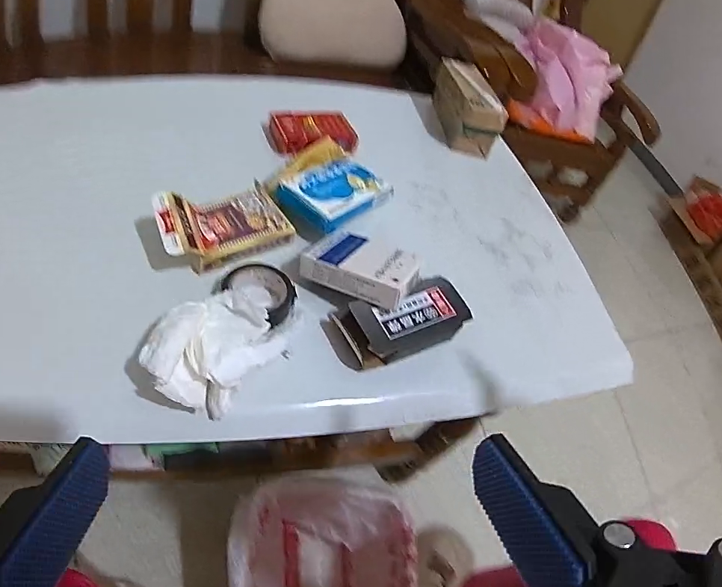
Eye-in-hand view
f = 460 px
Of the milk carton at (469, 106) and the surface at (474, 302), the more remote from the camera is the milk carton at (469, 106).
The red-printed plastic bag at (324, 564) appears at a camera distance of 0.669m.
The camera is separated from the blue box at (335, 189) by 0.406m.
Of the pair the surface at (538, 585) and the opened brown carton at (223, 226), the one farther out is the opened brown carton at (223, 226).
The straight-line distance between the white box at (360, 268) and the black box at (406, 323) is 0.053m.
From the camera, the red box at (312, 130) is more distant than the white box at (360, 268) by 0.138m.
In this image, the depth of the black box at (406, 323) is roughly 0.344m.
